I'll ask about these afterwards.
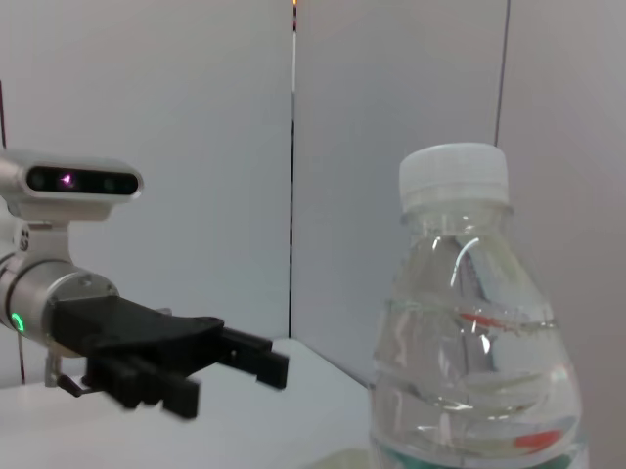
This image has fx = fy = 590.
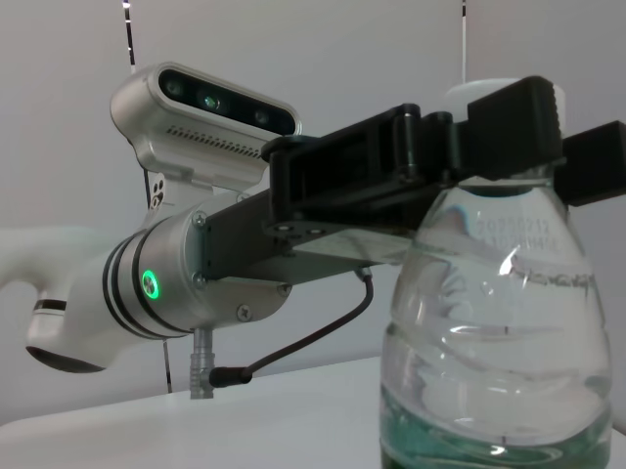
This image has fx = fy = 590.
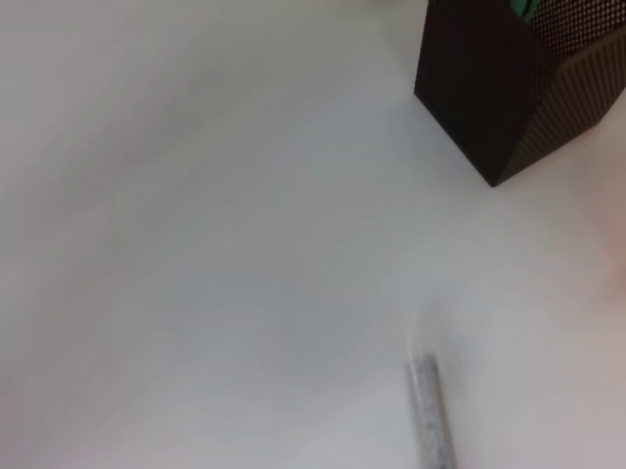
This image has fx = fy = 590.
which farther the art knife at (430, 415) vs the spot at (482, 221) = the spot at (482, 221)
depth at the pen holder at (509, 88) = 240 mm
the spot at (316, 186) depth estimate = 307 mm
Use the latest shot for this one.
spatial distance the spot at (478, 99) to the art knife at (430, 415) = 141 mm
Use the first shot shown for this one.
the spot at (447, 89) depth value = 665 mm
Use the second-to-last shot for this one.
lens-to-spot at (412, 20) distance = 749 mm
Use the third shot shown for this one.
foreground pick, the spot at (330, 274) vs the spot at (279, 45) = the spot at (330, 274)
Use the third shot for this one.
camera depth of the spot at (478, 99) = 265 mm
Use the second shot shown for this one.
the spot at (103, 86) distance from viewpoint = 657 mm
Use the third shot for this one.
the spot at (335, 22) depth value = 342 mm
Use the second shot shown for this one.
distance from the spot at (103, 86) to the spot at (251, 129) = 464 mm
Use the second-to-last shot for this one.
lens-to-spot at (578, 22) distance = 590 mm
